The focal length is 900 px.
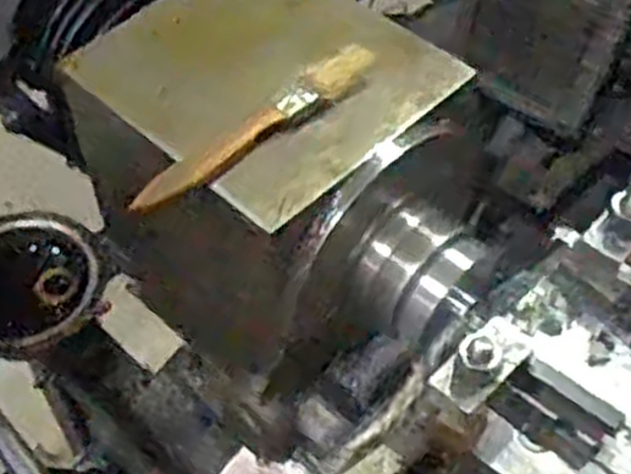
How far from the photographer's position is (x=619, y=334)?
50.4 cm

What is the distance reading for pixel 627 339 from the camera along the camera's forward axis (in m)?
0.501

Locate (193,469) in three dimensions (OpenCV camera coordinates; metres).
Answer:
(-0.096, 0.183, 0.704)

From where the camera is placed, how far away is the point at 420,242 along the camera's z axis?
18.77 inches

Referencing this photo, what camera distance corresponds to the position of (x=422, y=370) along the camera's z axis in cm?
45.7

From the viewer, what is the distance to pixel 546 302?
0.515m

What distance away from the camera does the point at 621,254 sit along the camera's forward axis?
1.614 ft

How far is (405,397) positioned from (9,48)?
36.0 centimetres

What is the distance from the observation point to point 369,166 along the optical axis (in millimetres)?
449

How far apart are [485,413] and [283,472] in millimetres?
212

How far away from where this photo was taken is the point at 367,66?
0.483 meters

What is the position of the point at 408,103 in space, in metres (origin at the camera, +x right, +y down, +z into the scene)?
(0.049, -0.071, 0.483)

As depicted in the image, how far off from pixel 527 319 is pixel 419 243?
8.3 centimetres

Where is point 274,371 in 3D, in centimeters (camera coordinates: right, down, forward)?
(-2.5, 8.2, 54.9)

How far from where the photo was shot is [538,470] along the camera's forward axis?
450mm
